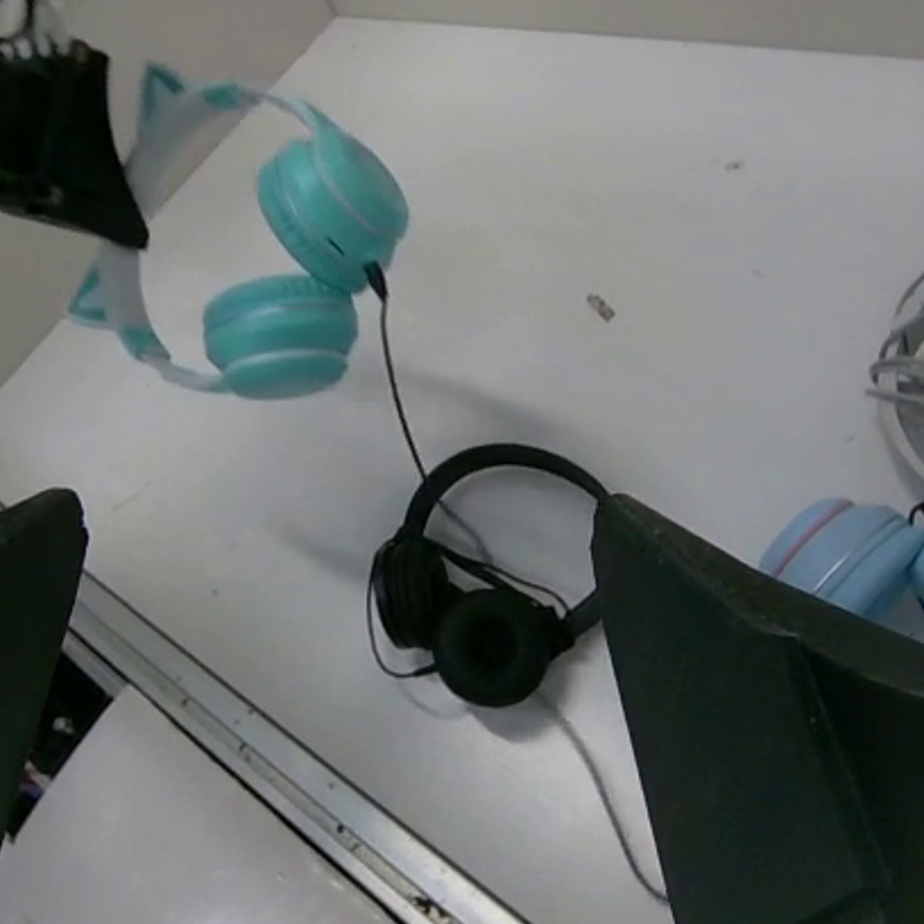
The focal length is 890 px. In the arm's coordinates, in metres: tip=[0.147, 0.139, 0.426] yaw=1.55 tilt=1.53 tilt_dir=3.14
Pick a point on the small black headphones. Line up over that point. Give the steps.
Small black headphones: pixel (492, 639)
Going straight down, the gripper lands at: (677, 890)
Gap right in the picture ≈ -0.075 m
Gap up in the picture ≈ 0.129 m
Picture right, in the arm's axes = (cos(yaw), sin(yaw)) = (cos(1.55), sin(1.55)) = (0.021, 1.000)
Picture up, in the arm's axes = (-sin(yaw), cos(yaw)) = (-1.000, 0.021)
Move = gap right × picture right + gap up × picture up = -0.075 × (0.021, 1.000) + 0.129 × (-1.000, 0.021) = (-0.131, -0.072) m
Goal = tip + move = (0.147, 0.139) + (-0.131, -0.072) = (0.016, 0.067) m
Length of the move = √((-0.131)² + (-0.072)²) = 0.149 m
Already lined up (within 0.02 m)? 0.149 ≥ 0.02, so no
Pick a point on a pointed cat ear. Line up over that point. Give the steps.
Pointed cat ear: pixel (159, 82)
Going straight down, the gripper lands at: (677, 890)
Gap right in the picture ≈ -0.179 m
Gap up in the picture ≈ 0.389 m
Picture right, in the arm's axes = (cos(yaw), sin(yaw)) = (cos(1.55), sin(1.55)) = (0.021, 1.000)
Picture up, in the arm's axes = (-sin(yaw), cos(yaw)) = (-1.000, 0.021)
Move = gap right × picture right + gap up × picture up = -0.179 × (0.021, 1.000) + 0.389 × (-1.000, 0.021) = (-0.393, -0.171) m
Goal = tip + move = (0.147, 0.139) + (-0.393, -0.171) = (-0.246, -0.032) m
Length of the move = √((-0.393)² + (-0.171)²) = 0.429 m
Already lined up (within 0.02 m)? 0.429 ≥ 0.02, so no
